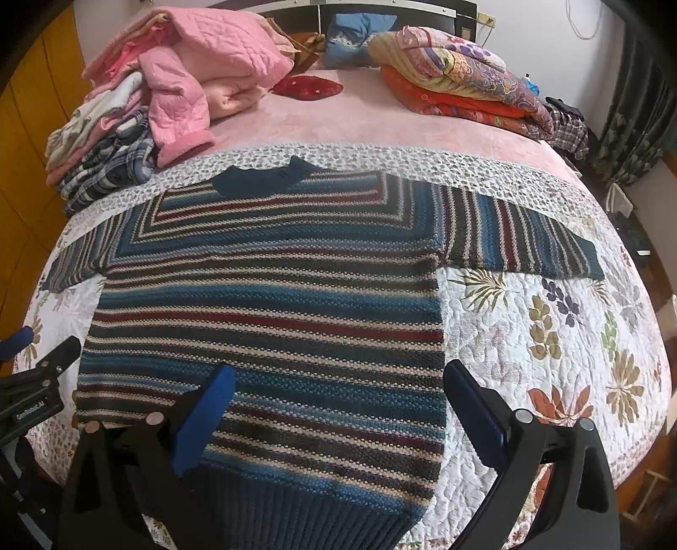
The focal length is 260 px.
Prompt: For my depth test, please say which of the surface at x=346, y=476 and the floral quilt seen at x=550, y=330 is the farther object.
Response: floral quilt seen at x=550, y=330

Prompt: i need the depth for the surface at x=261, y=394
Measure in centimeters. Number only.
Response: 23.7

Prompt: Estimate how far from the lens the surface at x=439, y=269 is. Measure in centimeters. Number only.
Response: 31.8

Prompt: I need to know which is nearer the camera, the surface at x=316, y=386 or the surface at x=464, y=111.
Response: surface at x=316, y=386

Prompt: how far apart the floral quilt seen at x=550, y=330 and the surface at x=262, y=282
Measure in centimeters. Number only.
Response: 38.3

